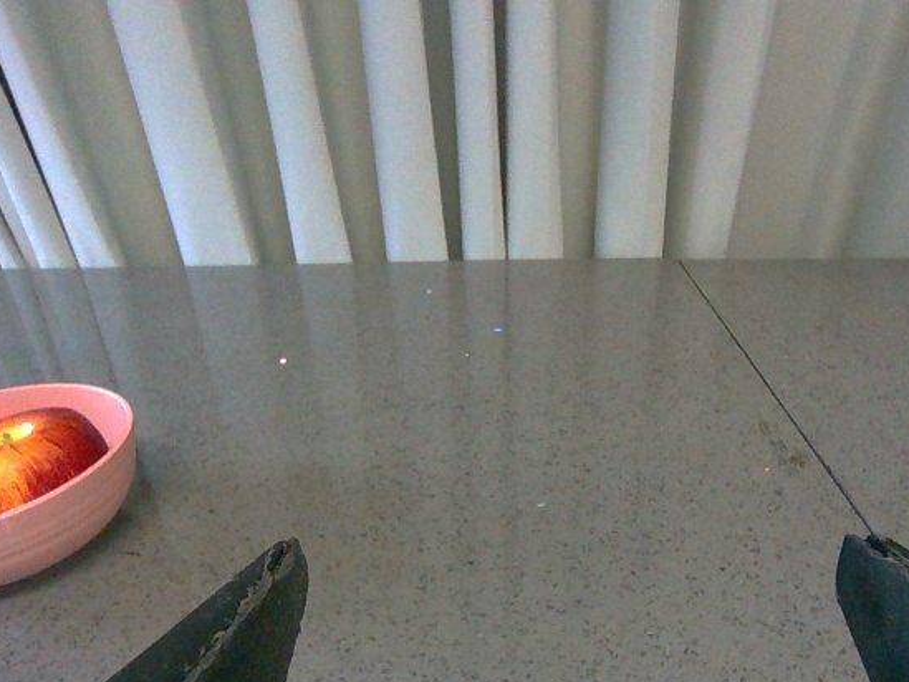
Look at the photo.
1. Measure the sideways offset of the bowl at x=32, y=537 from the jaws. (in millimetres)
Something like 207 millimetres to the left.
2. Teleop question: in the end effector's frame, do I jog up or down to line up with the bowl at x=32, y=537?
To aim directly at the bowl at x=32, y=537, the end effector must shift, in its own frame, down.
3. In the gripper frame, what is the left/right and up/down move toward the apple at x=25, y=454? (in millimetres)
You'd move 227 millimetres to the left and 101 millimetres down.
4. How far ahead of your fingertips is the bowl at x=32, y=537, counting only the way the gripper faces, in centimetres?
13.5 centimetres forward.
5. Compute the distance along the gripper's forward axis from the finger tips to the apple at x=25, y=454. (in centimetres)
Approx. 17.3 centimetres.
